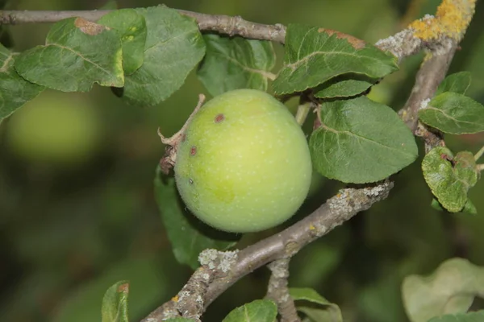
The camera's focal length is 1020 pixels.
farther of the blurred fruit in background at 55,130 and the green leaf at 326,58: The blurred fruit in background
